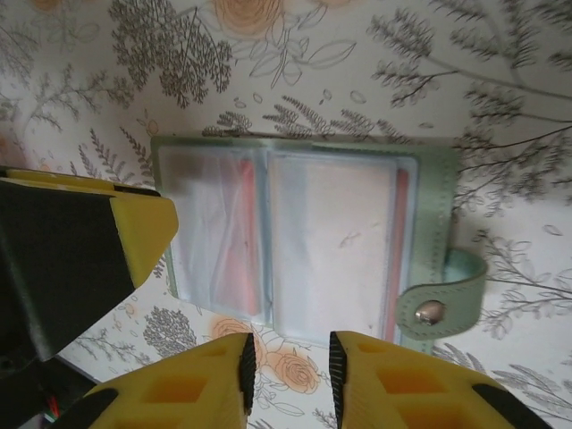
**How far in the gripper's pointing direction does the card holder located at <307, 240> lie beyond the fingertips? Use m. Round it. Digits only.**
0.08

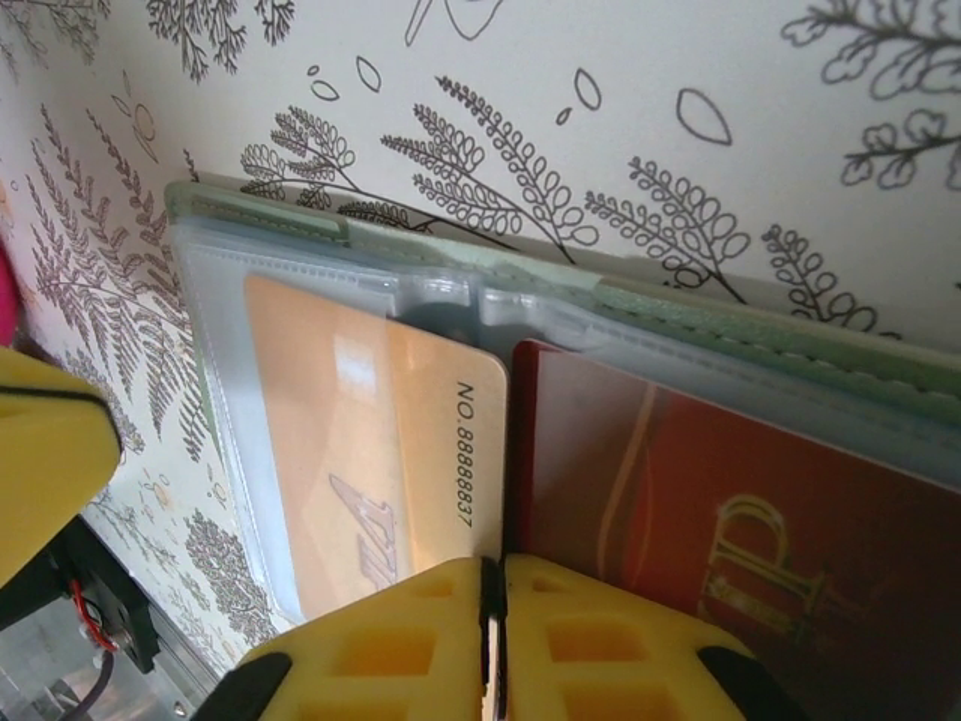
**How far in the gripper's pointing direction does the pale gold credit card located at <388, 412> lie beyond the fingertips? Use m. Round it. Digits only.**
0.01

